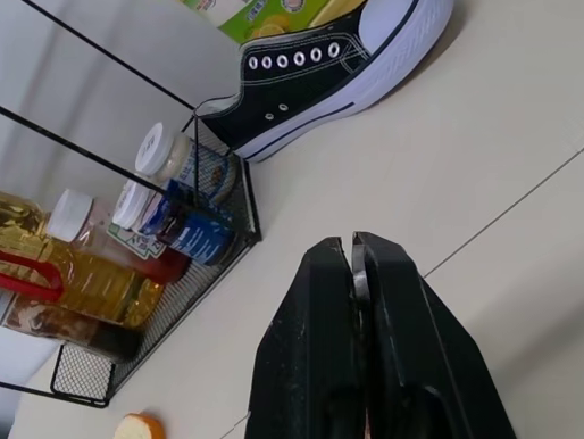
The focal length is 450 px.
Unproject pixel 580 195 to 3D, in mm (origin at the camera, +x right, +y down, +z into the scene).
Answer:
(126, -11, 194)

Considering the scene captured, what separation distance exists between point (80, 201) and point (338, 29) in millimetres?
301

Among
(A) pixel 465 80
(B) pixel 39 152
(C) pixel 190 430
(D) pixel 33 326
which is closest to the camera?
(A) pixel 465 80

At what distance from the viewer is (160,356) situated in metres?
0.460

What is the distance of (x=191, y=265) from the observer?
500mm

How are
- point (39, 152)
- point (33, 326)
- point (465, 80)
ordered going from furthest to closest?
point (39, 152) > point (33, 326) > point (465, 80)

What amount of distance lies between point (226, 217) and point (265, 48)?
0.154 meters

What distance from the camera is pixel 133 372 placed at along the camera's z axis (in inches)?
19.42

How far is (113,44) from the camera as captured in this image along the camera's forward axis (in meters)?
0.507

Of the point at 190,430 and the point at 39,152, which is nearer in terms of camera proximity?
the point at 190,430

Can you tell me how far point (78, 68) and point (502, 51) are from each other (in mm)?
457

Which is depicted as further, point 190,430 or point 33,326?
point 33,326

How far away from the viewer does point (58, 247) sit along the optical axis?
1.583ft

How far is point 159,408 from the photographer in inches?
16.31

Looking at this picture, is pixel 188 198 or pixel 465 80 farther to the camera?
pixel 188 198

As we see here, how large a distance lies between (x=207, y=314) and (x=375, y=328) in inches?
14.43

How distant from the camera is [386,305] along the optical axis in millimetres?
71

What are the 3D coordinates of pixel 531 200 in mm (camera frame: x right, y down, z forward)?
(114, -9, 211)

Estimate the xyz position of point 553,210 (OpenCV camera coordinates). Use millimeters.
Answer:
(118, -4, 200)

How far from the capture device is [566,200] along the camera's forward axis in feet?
0.647

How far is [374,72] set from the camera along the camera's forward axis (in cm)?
32.4

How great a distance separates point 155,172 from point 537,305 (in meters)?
0.368
